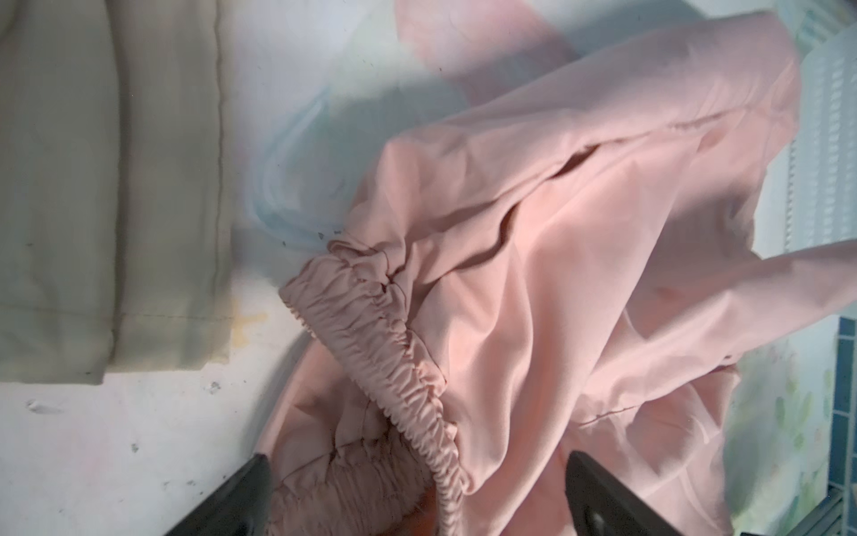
In this view, is the beige shorts at 106,186 located to the left of the fingertips? Return a boolean.
True
Picture-wise, does getting the beige shorts at 106,186 to the gathered waistband at 399,371 require moving it down or up?
Down.
Seen in the photo, is the gathered waistband at 399,371 positioned left or right of the beige shorts at 106,186?
Right.
